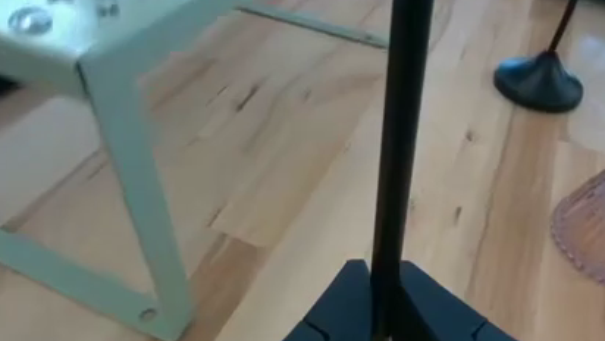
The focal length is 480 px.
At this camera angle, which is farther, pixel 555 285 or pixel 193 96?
pixel 193 96

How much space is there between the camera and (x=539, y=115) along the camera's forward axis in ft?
1.163

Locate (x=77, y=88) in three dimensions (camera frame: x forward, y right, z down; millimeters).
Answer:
(121, -55, -20)

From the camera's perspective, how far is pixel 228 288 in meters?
0.232

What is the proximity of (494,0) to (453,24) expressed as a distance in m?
0.088

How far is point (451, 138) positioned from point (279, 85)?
133mm

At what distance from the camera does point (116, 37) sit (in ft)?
0.414

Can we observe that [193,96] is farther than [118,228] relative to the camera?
Yes

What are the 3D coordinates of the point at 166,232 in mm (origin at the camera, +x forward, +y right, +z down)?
(169, -47, 22)

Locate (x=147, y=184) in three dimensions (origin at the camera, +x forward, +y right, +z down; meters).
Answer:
(0.151, -0.048, 0.005)

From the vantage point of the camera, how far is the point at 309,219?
0.875 feet

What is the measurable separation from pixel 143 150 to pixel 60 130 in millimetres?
201

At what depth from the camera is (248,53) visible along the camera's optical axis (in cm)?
40.0

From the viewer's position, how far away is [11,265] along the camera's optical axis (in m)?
0.237

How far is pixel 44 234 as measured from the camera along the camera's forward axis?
0.831 feet

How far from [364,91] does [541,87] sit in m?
0.137

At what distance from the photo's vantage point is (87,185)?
0.280 meters

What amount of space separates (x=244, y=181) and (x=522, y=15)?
0.371 metres

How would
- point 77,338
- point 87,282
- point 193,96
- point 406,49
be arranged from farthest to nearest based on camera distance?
point 193,96 → point 87,282 → point 77,338 → point 406,49

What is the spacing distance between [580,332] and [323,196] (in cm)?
15.3

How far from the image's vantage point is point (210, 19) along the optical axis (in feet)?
0.527

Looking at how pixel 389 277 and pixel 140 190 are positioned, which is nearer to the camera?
pixel 389 277

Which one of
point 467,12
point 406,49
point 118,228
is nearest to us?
point 406,49
